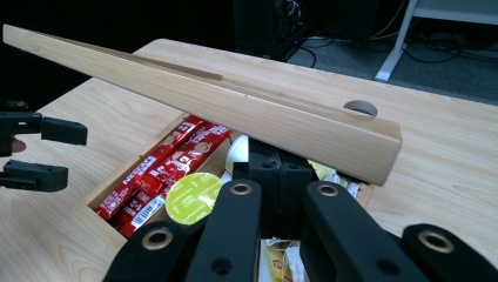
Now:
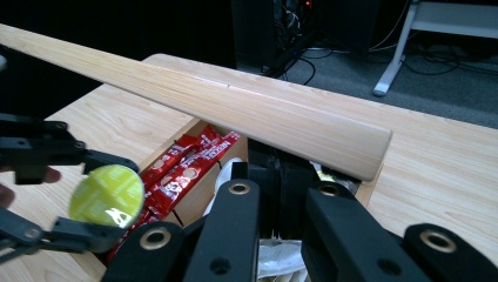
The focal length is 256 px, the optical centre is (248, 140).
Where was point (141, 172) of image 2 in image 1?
[151, 148]
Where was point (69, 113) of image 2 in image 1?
[74, 97]
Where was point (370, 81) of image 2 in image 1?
[371, 69]
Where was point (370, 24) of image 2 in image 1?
[372, 11]
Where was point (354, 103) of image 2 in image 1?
[359, 84]
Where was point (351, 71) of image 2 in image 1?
[352, 59]
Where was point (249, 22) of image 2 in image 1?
[249, 10]
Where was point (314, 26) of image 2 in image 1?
[314, 14]
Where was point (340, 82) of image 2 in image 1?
[340, 71]
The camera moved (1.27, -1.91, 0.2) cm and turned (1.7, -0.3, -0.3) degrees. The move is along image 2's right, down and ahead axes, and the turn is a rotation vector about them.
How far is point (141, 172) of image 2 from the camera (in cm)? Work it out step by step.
In image 1: (151, 148)
Lens distortion: small
Without the rotation = (151, 148) rotated by (-1.7, 0.3, 0.3) degrees = (152, 155)
Disparity in y = 155 - 172 = -17 px
Pixels from centre = 155 - 140 = 15 px
Depth = (focal length * move down - pixels from centre * move ahead) / disparity = (256 * (-1.91) - 15 * 0.2) / (-17) = (-488.96 - 3) / (-17) = -491.96 / (-17) = 28.9 cm
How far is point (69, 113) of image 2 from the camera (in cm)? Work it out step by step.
In image 1: (74, 97)
Lens distortion: small
Without the rotation = (74, 97) rotated by (-1.7, 0.3, 0.3) degrees = (77, 104)
Disparity in y = 104 - 113 = -9 px, too small to triangulate
Depth ≈ 52.4 cm
